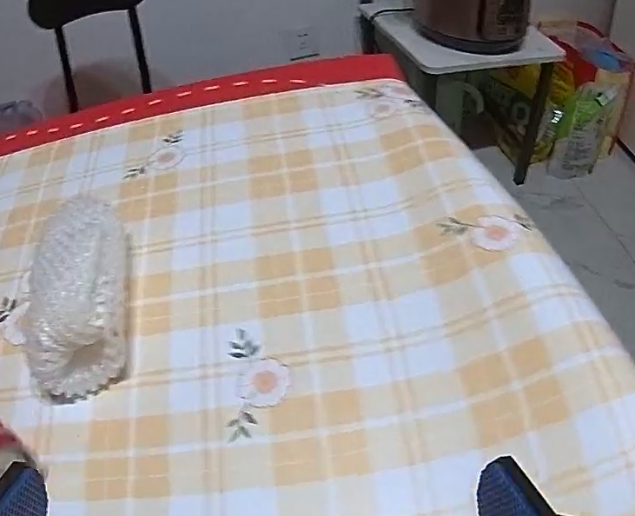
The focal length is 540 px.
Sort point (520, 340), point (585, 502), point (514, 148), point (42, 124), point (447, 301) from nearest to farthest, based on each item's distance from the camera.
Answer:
point (585, 502) < point (520, 340) < point (447, 301) < point (42, 124) < point (514, 148)

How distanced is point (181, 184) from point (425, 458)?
0.27 m

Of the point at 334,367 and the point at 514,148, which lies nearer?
the point at 334,367

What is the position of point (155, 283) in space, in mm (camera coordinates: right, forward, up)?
(-108, 345, -16)

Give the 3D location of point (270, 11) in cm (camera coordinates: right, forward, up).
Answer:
(-10.7, 128.6, 64.3)

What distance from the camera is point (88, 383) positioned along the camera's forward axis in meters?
0.29

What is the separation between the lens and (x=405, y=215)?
36.2 centimetres

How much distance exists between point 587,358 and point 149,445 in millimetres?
241

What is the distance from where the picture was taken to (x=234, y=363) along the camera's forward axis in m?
0.30

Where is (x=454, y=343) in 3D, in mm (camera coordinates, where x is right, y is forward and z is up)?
(78, 291, -47)

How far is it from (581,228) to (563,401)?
1.25 meters

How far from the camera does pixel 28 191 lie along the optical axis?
0.42 m

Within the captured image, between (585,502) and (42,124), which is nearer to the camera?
(585,502)

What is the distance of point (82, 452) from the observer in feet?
0.88

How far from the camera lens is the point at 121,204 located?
400 mm

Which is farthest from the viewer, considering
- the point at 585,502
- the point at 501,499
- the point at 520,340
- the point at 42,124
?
the point at 42,124

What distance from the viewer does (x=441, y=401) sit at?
10.71 inches

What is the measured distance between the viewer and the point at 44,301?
272 millimetres

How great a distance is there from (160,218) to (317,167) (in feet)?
0.41

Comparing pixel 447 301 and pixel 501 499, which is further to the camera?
pixel 447 301

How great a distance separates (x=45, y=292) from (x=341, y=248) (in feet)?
0.61

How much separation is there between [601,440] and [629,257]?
49.41 inches

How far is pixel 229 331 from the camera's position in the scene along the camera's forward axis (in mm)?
315
